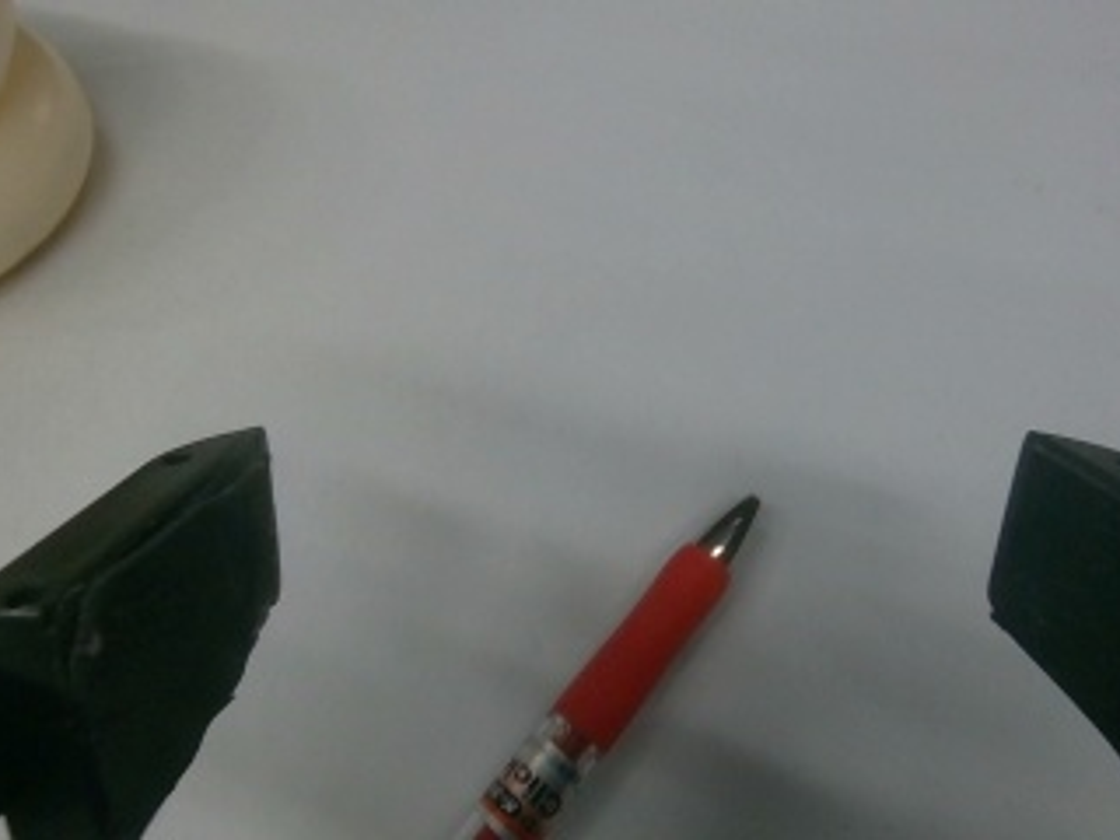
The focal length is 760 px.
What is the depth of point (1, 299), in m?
0.191
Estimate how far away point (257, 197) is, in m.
0.205
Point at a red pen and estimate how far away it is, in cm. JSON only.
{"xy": [523, 803], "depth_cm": 12.2}
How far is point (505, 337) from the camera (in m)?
0.179
